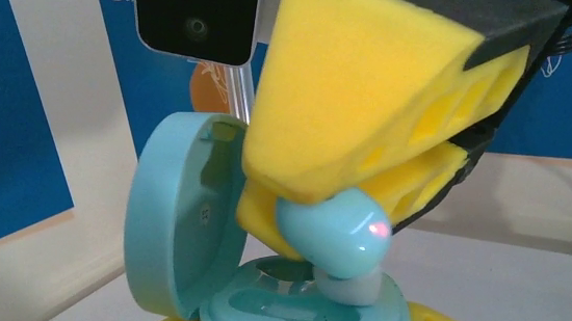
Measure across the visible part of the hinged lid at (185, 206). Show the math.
Actual size ≈ 3.5 cm
Edge pixels: (185, 112), (185, 318)
Size in pixels = 318 - 112 = 206 px
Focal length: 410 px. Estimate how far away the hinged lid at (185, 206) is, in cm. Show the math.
Distance from the camera = focal length × actual size / size in pixels = 410 × 3.5 / 206 = 7.0 cm
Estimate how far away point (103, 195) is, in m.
0.647
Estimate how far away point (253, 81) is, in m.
0.868
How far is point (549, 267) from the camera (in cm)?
57.2
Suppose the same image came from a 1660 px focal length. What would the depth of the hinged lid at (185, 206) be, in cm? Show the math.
Distance from the camera = focal length × actual size / size in pixels = 1660 × 3.5 / 206 = 28.2 cm
